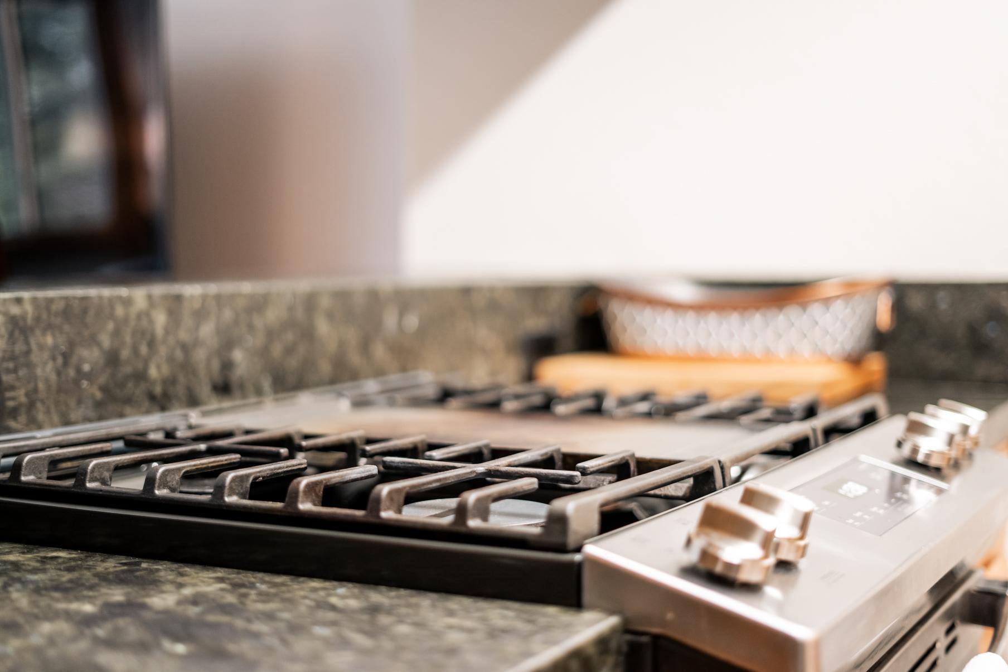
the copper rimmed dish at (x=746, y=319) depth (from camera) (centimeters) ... 166
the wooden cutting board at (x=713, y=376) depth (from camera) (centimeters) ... 157
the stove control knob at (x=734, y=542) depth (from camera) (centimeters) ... 85
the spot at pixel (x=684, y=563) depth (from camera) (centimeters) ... 87
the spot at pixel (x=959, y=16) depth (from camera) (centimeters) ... 161
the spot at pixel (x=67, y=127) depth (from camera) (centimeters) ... 155
